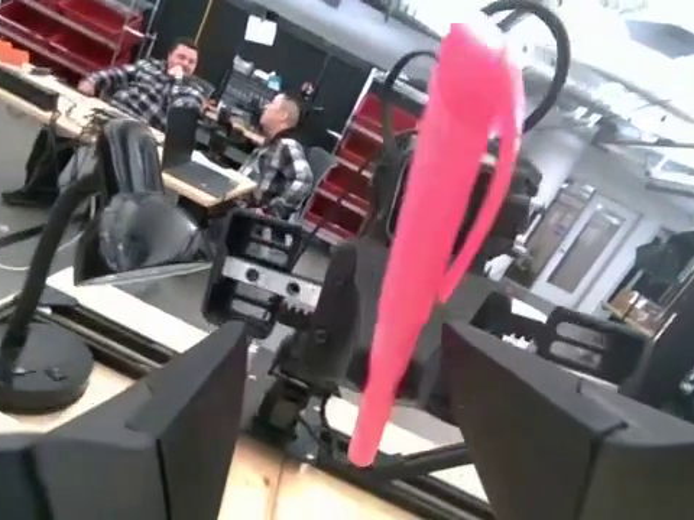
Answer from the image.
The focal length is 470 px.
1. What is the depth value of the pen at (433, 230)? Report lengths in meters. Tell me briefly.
0.09 metres from the camera.
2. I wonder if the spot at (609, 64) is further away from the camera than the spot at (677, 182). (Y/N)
N
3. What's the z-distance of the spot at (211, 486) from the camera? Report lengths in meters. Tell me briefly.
Depth: 0.08 metres.
